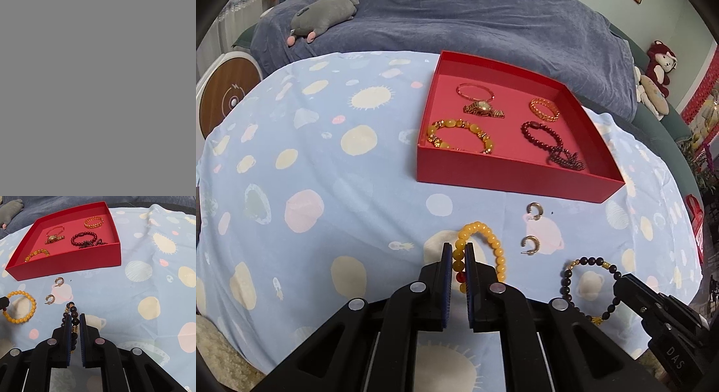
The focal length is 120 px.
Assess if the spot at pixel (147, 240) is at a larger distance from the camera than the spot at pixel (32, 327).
yes
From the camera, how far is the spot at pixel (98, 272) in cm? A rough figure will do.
About 21 cm.
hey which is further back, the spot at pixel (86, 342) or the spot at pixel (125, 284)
The spot at pixel (125, 284) is the farther one.
